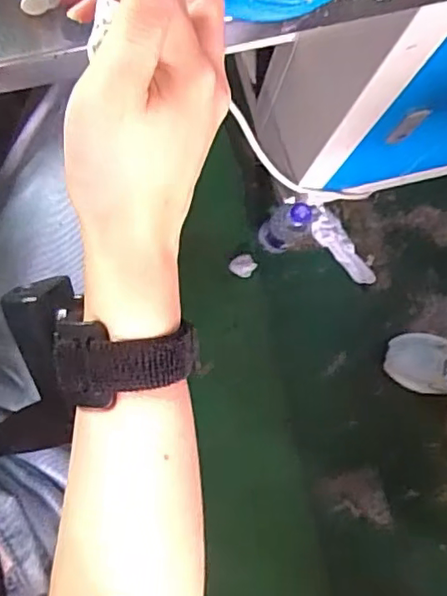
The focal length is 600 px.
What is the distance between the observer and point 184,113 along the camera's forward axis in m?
0.226

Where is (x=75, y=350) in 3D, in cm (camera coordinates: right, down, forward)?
(-6.2, 2.1, 25.1)

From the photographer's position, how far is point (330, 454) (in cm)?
107.7

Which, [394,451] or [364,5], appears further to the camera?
[394,451]

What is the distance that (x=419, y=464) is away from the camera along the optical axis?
108.7 cm

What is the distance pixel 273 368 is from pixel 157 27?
0.920 meters

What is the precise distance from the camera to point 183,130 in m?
0.230

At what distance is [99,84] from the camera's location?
212mm

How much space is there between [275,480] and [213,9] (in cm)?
93.1

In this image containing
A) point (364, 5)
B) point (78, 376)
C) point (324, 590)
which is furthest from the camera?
point (324, 590)

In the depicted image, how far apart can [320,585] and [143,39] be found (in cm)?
102.4

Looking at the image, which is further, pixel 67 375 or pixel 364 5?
pixel 364 5

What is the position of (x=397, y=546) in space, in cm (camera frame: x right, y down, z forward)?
(27.3, 39.1, 106.3)

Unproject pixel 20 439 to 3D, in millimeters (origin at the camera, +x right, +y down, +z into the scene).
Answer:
(-129, 89, 386)

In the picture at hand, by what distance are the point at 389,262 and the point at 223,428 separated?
1.384 feet

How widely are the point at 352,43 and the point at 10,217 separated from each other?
1.834ft

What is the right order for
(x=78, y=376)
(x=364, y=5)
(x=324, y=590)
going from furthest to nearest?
(x=324, y=590) > (x=364, y=5) > (x=78, y=376)

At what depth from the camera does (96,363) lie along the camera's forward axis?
0.248 m

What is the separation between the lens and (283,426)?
42.61 inches

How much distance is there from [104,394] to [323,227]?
0.886m

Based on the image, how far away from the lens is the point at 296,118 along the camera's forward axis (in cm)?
94.5

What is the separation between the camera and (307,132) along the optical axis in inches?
37.70
